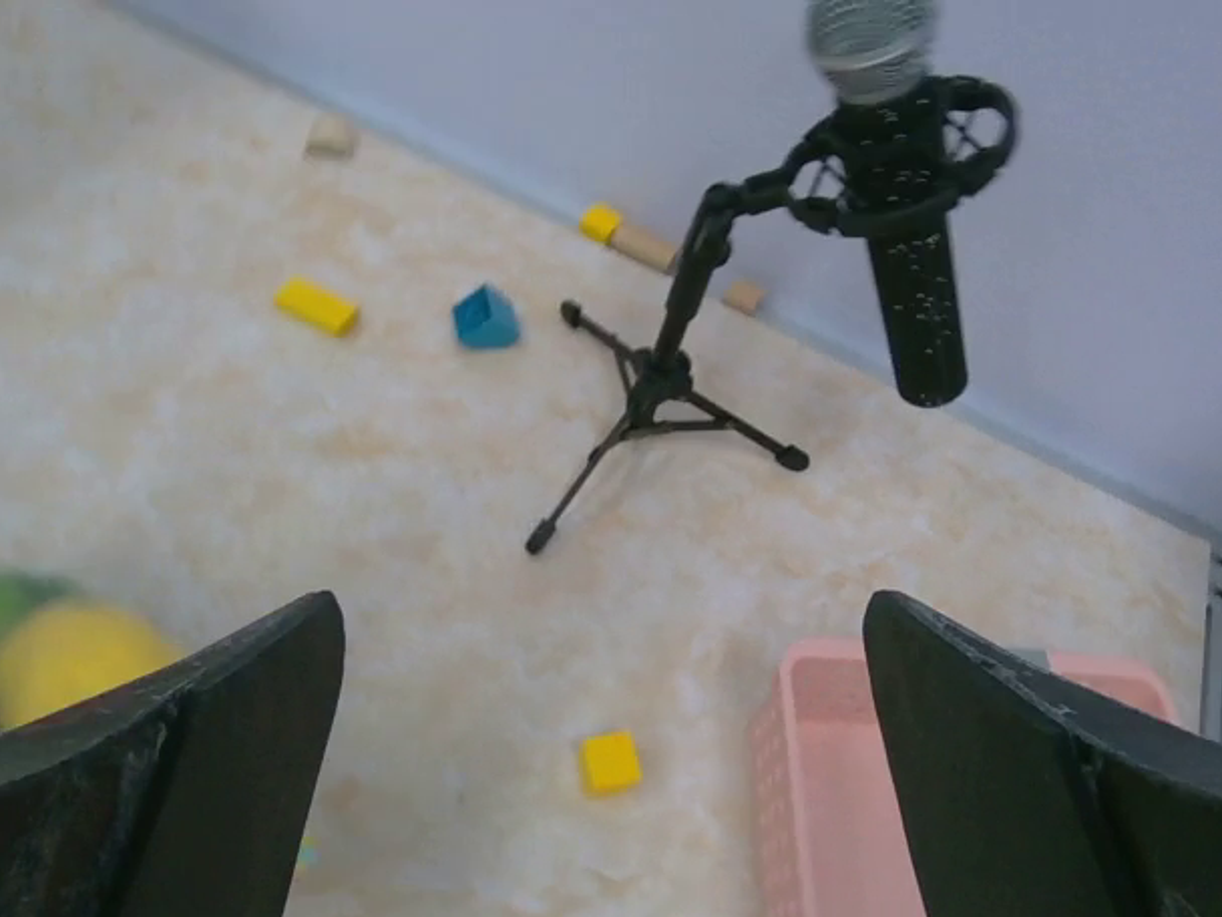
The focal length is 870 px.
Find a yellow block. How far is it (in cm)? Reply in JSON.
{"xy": [304, 300], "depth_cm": 56.4}
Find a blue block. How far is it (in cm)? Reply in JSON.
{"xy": [487, 326], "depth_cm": 56.9}
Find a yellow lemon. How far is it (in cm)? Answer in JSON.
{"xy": [85, 644], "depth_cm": 25.5}
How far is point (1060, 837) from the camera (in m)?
0.084
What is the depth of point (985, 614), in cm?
55.0
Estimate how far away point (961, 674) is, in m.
0.108
